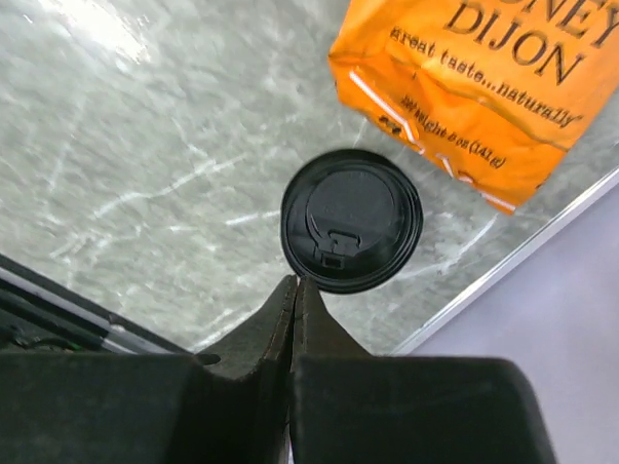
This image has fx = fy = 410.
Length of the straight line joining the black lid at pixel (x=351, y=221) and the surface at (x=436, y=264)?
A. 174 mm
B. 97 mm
B. 97 mm
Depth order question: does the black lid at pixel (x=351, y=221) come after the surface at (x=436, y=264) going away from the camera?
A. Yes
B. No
B. No
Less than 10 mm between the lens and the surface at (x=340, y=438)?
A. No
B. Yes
A. No
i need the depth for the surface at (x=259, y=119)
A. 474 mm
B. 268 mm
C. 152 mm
B. 268 mm
